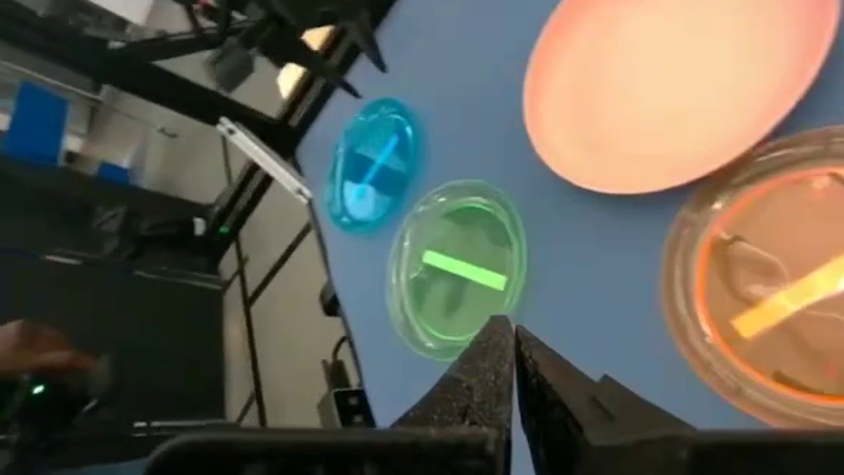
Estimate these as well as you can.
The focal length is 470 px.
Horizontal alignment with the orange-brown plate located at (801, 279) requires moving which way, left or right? right
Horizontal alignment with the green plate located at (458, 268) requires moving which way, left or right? left
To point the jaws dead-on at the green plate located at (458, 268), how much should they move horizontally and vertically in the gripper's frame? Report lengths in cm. left: 1.3, down: 10.0
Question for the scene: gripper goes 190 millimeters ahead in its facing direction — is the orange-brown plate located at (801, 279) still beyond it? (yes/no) No
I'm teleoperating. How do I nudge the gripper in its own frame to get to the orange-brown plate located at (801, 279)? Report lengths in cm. right: 16.7, down: 4.2, forward: 12.6
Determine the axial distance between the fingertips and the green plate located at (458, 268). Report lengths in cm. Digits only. 28.2
